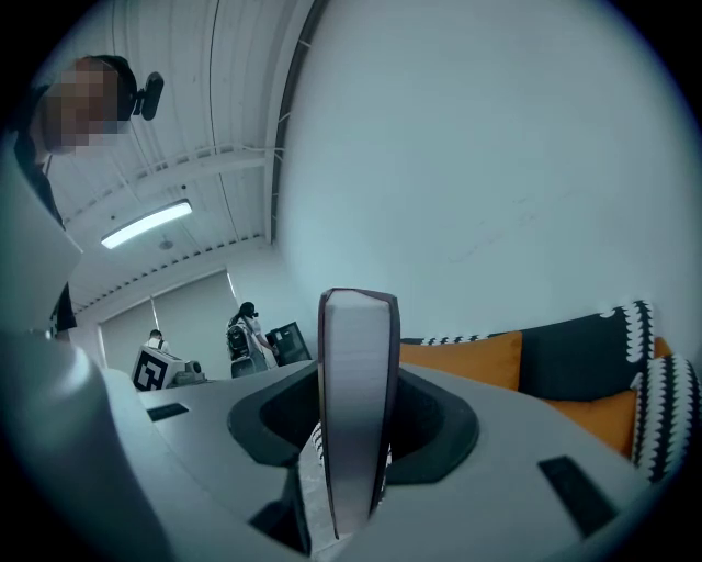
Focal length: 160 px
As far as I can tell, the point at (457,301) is 54cm from the camera.
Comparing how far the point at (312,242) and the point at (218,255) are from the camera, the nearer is the point at (312,242).
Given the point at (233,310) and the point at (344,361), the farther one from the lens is the point at (233,310).
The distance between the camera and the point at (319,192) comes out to 109cm.
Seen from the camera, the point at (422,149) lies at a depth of 45cm.
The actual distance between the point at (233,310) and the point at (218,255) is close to 104cm.
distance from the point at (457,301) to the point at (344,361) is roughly 60cm
